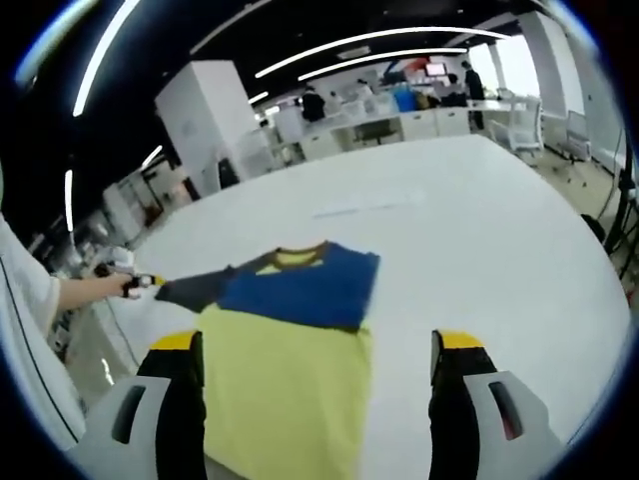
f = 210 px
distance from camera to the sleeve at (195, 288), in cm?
48.8 cm
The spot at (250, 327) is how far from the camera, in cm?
33.0 cm
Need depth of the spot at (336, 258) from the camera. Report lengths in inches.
15.6 in
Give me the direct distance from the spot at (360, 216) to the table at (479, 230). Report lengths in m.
0.274 m
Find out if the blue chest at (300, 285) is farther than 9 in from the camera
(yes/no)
Yes
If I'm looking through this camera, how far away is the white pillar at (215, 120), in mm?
2301 mm
